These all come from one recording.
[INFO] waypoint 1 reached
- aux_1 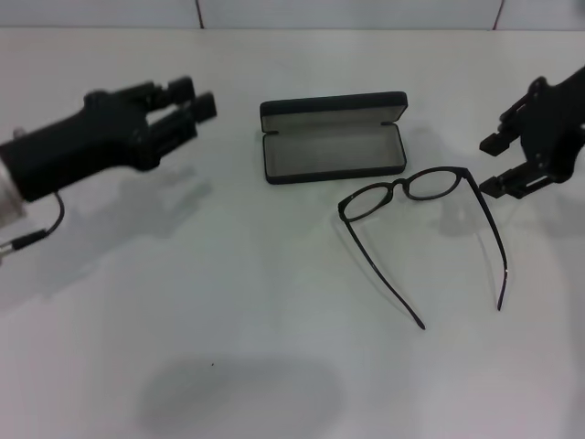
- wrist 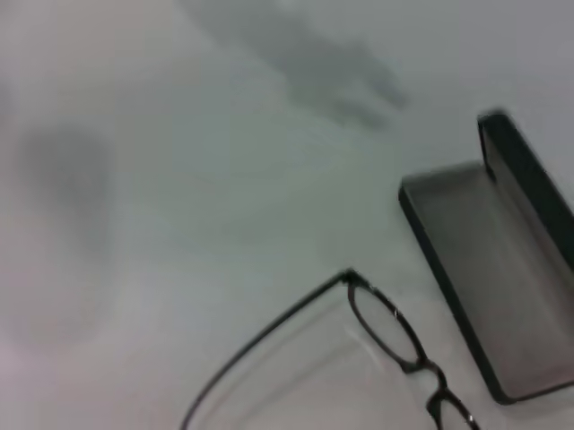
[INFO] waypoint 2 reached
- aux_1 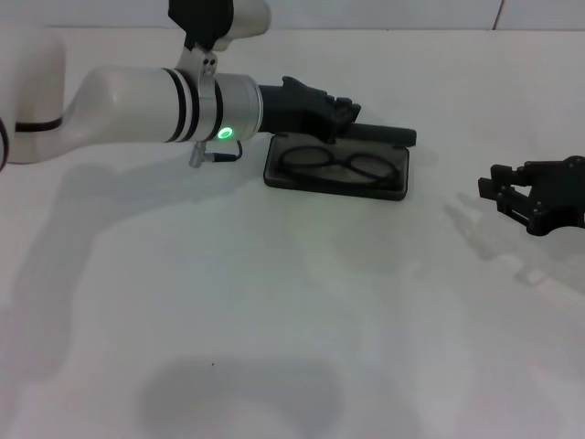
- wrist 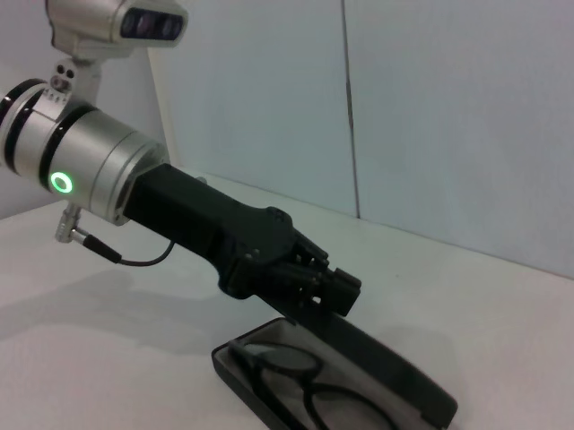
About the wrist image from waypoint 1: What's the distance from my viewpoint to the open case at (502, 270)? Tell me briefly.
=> 35.0 centimeters from the camera.
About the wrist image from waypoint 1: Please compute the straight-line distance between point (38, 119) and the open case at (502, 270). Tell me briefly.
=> That's roughly 34.3 centimeters.
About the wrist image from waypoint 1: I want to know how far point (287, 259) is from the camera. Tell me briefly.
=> Somewhere near 35.6 centimeters.
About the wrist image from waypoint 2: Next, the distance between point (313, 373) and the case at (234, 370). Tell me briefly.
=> I get 5.4 centimeters.
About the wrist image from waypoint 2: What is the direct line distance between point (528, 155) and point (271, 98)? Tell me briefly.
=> Looks like 29.3 centimeters.
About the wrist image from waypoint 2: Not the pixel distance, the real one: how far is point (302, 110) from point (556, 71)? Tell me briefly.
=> Roughly 26.0 centimeters.
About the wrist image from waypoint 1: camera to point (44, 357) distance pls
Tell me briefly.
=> About 32.1 centimeters.
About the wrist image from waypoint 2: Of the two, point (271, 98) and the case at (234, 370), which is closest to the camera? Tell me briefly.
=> That would be the case at (234, 370).
